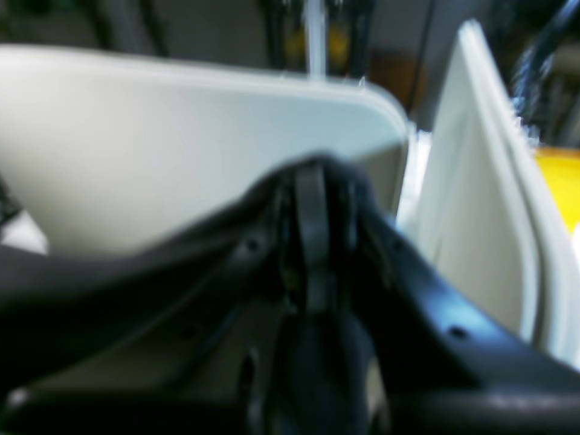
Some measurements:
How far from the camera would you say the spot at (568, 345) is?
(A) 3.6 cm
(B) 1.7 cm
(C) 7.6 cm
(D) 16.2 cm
(D) 16.2 cm
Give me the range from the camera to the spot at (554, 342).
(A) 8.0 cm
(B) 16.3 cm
(B) 16.3 cm
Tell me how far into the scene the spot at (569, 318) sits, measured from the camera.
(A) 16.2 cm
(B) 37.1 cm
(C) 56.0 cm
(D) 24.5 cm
(A) 16.2 cm
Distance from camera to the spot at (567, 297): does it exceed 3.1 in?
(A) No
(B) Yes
(B) Yes
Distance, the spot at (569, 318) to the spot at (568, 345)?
1.4 cm.
